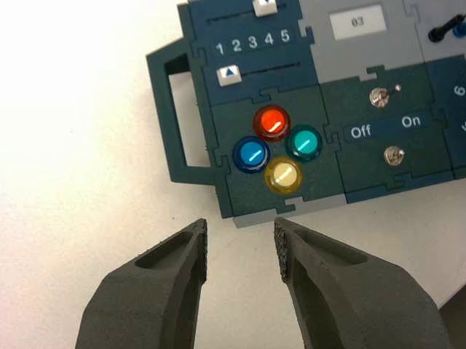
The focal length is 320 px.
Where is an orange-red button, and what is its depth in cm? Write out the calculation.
Position in the image: (271, 120)
Opposite edges: (253, 123), (289, 123)
Span in pixels = 289 − 253 = 36 px
Physical span ≈ 3.1 cm
Depth = focal length × physical span / span in pixels = 320 × 3.1 / 36 = 27.6 cm
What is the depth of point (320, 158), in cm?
28.1
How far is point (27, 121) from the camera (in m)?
0.372
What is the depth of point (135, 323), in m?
0.069
